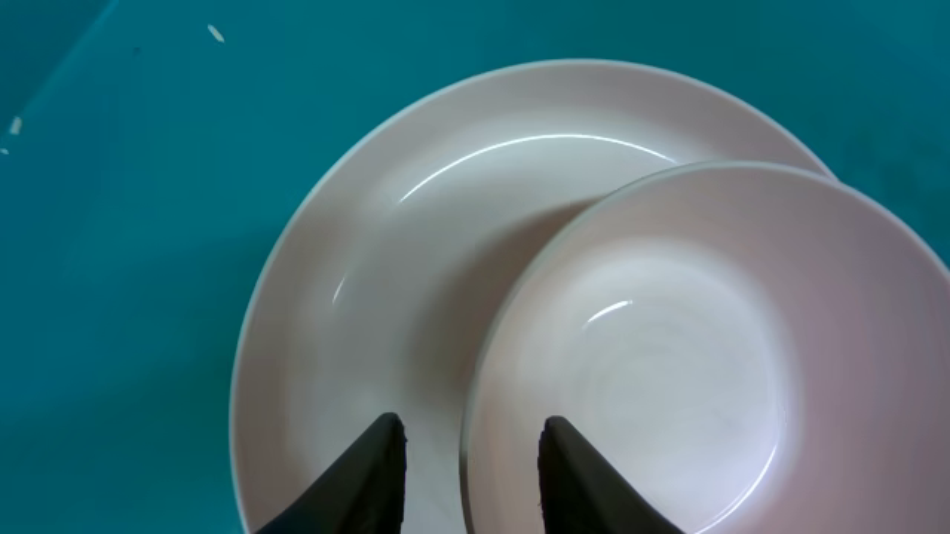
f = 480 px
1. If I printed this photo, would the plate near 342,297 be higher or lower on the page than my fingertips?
In the photo, the plate near 342,297 appears higher than the fingertips.
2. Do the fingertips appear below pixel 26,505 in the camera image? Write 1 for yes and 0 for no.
0.
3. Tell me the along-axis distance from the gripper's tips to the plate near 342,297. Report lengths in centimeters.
Still 4.9 cm.
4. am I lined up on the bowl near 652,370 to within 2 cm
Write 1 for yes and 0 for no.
0
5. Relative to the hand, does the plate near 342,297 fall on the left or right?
Left.
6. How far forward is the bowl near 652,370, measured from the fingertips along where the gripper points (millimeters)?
Approximately 46 mm.
